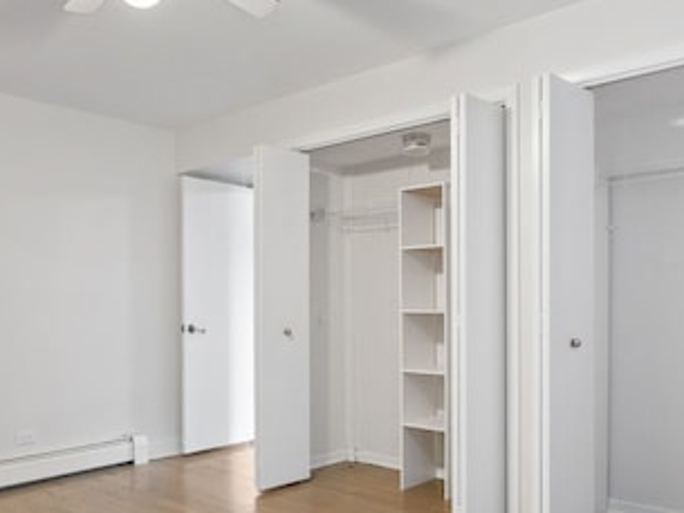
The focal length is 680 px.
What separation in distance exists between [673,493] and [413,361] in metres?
1.70

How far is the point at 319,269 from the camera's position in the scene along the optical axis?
517cm

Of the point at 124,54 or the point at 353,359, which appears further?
the point at 353,359

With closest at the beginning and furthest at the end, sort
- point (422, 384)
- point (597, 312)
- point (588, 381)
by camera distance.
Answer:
point (588, 381) < point (597, 312) < point (422, 384)

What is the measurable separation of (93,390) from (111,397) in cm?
15

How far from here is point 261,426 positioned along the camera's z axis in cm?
422

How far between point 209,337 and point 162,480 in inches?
49.3

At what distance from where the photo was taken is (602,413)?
3.80 m

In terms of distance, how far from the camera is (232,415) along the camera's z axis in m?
5.48

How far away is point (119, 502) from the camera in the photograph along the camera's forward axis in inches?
154

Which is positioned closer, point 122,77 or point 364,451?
point 122,77

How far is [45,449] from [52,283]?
113 cm

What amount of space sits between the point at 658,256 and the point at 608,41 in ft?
4.07

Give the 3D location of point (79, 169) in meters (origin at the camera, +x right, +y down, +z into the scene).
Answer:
(-1.86, -0.60, 4.91)

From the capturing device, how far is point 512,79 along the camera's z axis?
11.4ft

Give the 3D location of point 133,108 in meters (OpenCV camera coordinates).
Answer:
(-1.45, -1.01, 4.87)

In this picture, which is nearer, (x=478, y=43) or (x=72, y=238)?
(x=478, y=43)

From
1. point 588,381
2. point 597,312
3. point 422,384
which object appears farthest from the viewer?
point 422,384

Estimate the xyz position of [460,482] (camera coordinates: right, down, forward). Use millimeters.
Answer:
(562, 1077, 3133)

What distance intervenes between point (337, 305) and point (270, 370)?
3.43 feet

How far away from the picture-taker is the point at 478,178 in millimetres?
3304

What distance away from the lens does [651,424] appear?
368 centimetres

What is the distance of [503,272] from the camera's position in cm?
343
